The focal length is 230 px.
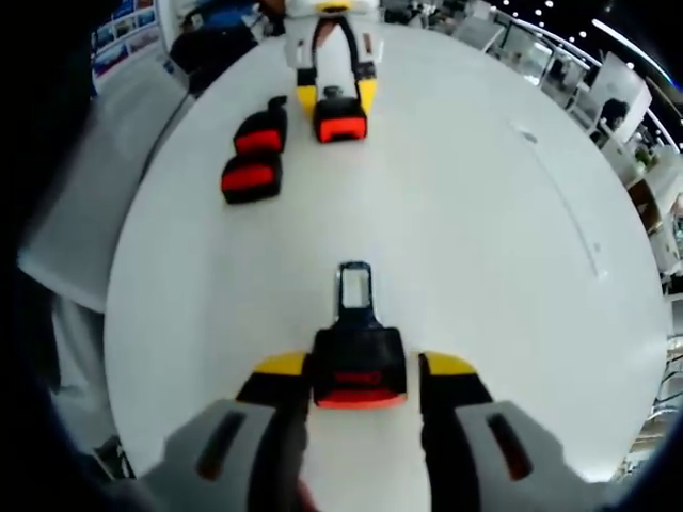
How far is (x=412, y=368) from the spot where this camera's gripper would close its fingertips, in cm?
3.5

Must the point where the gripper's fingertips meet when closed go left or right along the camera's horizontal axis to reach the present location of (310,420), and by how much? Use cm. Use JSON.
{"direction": "left", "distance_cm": 3.0}

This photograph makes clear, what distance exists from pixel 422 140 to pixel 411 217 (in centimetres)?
11.5

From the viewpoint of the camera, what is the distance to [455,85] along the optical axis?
326 mm

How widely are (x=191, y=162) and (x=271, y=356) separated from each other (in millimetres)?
245

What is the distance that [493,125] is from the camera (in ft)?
0.859

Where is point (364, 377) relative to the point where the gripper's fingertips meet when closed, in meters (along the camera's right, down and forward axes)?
(0.002, -0.003, -0.024)

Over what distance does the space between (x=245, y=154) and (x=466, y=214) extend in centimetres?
20.1

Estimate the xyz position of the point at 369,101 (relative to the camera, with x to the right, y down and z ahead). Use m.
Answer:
(0.020, -0.172, 0.204)

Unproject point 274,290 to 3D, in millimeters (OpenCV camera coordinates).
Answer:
(-52, 22, 147)

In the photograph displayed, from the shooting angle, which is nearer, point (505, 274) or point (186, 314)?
point (186, 314)

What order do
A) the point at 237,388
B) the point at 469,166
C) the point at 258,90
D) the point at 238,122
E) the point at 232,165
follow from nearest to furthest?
1. the point at 237,388
2. the point at 232,165
3. the point at 469,166
4. the point at 238,122
5. the point at 258,90

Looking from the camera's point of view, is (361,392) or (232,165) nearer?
(361,392)

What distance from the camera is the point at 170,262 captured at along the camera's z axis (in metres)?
0.152

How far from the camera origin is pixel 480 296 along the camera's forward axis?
148 millimetres

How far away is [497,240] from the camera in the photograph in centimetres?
16.9

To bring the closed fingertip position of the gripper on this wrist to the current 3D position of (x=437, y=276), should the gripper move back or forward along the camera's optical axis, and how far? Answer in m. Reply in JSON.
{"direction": "forward", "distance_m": 0.028}

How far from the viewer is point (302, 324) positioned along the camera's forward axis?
138 millimetres

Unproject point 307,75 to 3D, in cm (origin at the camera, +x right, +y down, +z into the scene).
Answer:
(-4.4, -18.6, 17.0)

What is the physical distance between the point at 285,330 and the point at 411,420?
0.332 feet

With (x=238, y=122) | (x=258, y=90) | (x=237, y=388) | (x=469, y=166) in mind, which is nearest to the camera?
(x=237, y=388)

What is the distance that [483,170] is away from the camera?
0.207 meters

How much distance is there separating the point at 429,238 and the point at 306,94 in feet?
0.619

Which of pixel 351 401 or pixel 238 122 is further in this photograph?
pixel 238 122

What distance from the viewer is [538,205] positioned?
193 millimetres

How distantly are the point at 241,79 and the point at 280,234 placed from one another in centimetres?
44.8

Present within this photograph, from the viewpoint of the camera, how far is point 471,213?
179 millimetres
